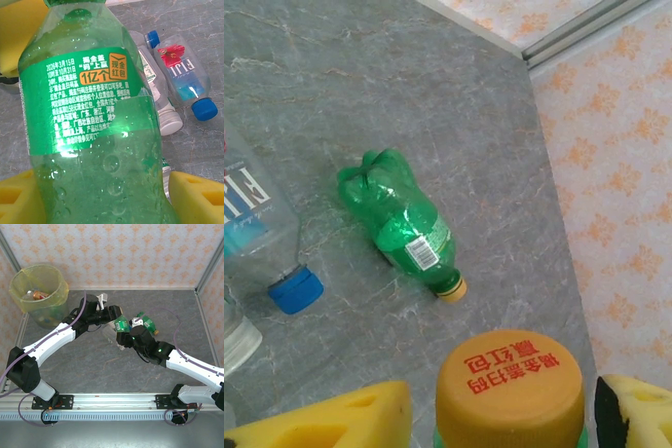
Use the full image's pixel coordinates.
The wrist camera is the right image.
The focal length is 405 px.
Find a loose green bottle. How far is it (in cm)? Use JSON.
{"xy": [401, 221], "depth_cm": 32.8}
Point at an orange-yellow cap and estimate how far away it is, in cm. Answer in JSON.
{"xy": [509, 406], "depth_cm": 8.3}
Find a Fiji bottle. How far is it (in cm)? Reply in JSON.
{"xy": [226, 216], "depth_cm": 23.0}
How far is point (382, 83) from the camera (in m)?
0.421
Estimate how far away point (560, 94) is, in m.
0.731
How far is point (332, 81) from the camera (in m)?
0.371
